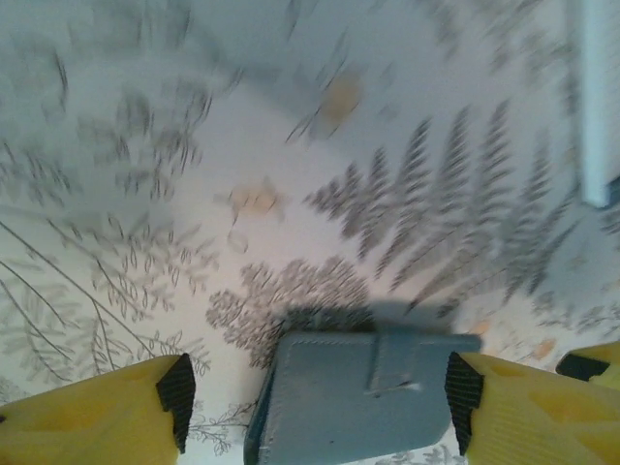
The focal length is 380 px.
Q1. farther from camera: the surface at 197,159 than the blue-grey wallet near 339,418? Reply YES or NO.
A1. NO

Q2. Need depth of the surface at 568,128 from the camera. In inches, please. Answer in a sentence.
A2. Looking through the camera, the surface at 568,128 is about 6.7 in away.

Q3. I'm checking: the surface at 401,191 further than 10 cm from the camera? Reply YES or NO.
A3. YES

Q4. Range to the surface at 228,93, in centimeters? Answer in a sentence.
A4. From the viewpoint of this photo, the surface at 228,93 is 11.2 cm away.

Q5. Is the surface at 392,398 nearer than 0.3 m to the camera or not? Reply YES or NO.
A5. YES

